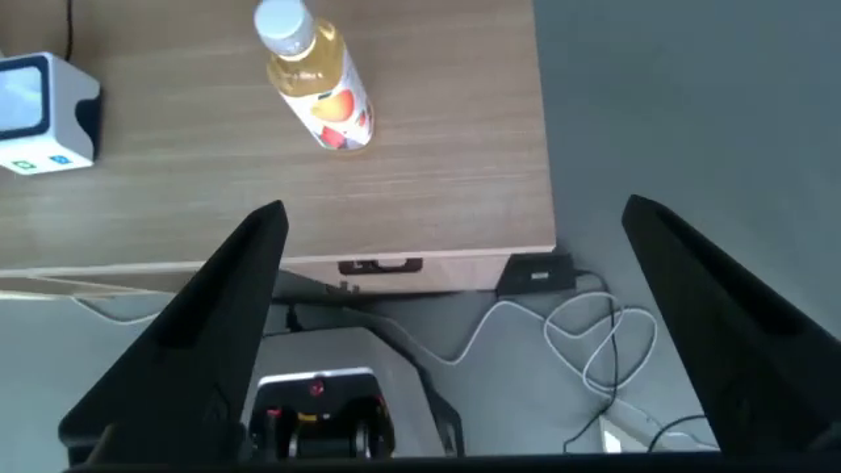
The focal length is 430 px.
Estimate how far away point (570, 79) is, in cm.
123.2
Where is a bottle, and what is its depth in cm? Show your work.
Pixel: (313, 76)
Opposite edges: (278, 88), (349, 59)
Size in pixels = √((349 - 278)² + (88 - 59)²) = 77 px
Real size ≈ 6.2 cm
Distance from the camera = focal length × real size / size in pixels = 430 × 6.2 / 77 = 34.6 cm
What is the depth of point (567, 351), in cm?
110.2
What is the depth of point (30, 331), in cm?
126.5
